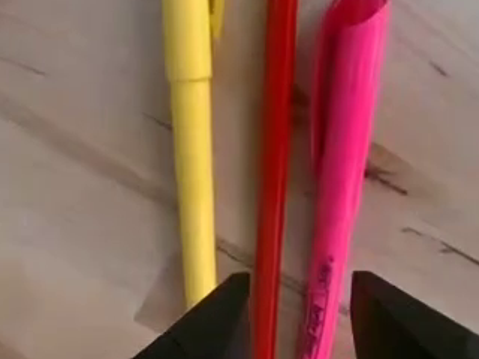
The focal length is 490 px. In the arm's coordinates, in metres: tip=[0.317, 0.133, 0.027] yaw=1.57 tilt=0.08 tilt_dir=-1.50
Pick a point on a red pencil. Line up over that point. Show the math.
Red pencil: pixel (267, 274)
Spot straight below the gripper: (306, 234)
Offset right in the image ≈ -0.011 m
Offset up in the image ≈ -0.014 m
Image right, in the arm's axes = (cos(yaw), sin(yaw)) = (cos(1.57), sin(1.57)) = (0.001, 1.000)
Image up, in the arm's axes = (-sin(yaw), cos(yaw)) = (-1.000, 0.001)
Move = offset right × image right + offset up × image up = -0.011 × (0.001, 1.000) + (-0.014) × (-1.000, 0.001) = (0.014, -0.011) m
New position = tip + move = (0.317, 0.133) + (0.014, -0.011) = (0.331, 0.122) m
Distance to move = √(0.014² + (-0.011)²) = 0.018 m
Lined up before the move (within 0.02 m)? 0.018 < 0.02, so yes
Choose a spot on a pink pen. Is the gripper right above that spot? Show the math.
Pink pen: pixel (352, 35)
Spot straight below the gripper: (306, 234)
Offset right in the image ≈ 0.009 m
Offset up in the image ≈ 0.053 m
Image right, in the arm's axes = (cos(yaw), sin(yaw)) = (cos(1.57), sin(1.57)) = (0.001, 1.000)
Image up, in the arm's axes = (-sin(yaw), cos(yaw)) = (-1.000, 0.001)
Move = offset right × image right + offset up × image up = 0.009 × (0.001, 1.000) + 0.053 × (-1.000, 0.001) = (-0.053, 0.009) m
New position = tip + move = (0.317, 0.133) + (-0.053, 0.009) = (0.264, 0.142) m
Distance to move = √((-0.053)² + 0.009²) = 0.054 m
Lined up (within 0.02 m)? 0.054 ≥ 0.02, so no
